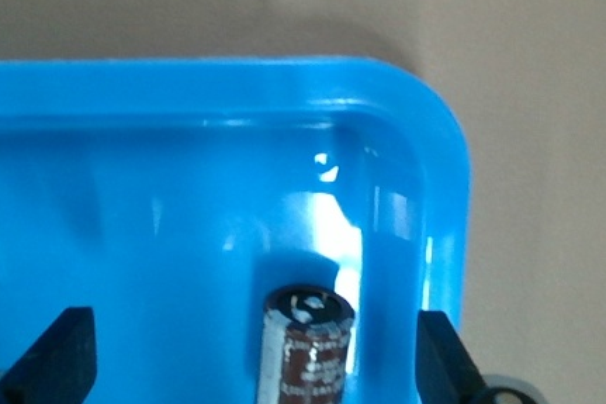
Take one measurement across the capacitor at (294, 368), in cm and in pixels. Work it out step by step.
Physical size: about 2.8 cm
Edge pixels: (259, 364), (346, 375)
Size in the image = sqrt((346 - 259)^2 + (375 - 364)^2) = 88 px
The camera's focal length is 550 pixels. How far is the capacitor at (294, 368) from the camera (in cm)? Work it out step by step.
Depth = focal length * physical size / size in the image = 550 * 2.8 / 88 = 17.5 cm
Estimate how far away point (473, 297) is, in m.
0.200
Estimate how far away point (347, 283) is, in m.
0.192
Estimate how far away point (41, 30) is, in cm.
16.8
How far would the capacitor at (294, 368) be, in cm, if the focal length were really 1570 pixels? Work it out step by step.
Depth = focal length * physical size / size in the image = 1570 * 2.8 / 88 = 50.0 cm
